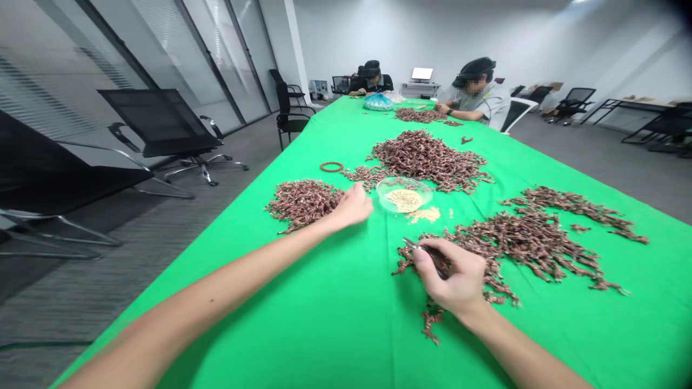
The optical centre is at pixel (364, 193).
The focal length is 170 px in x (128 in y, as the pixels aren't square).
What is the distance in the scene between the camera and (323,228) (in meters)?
0.282

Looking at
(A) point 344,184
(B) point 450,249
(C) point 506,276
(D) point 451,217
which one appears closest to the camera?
(B) point 450,249

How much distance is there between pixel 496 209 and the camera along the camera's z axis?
474mm

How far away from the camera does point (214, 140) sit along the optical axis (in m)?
1.606

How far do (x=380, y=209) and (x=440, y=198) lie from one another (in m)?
0.194

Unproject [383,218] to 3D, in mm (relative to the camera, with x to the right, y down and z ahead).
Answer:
(47, 82, 422)

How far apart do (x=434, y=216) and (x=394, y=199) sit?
0.384ft

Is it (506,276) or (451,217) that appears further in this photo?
(451,217)

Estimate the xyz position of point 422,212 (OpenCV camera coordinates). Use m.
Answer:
(0.150, 0.067, 0.447)

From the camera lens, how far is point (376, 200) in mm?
470

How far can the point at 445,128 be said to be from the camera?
1103 millimetres

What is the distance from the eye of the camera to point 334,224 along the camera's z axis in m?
0.290

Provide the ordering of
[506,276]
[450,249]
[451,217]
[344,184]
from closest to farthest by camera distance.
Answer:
[450,249] → [506,276] → [451,217] → [344,184]

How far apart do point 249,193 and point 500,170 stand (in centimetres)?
88.4

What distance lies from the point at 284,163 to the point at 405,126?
86.6 centimetres

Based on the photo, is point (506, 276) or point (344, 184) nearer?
point (506, 276)

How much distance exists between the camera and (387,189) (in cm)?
51.3

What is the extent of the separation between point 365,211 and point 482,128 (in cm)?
132.2

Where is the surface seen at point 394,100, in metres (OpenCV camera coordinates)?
(0.303, -1.246, 1.712)

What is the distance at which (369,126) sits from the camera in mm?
1047

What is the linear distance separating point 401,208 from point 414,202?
0.135ft

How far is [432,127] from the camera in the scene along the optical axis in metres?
1.123

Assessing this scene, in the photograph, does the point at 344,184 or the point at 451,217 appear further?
the point at 344,184
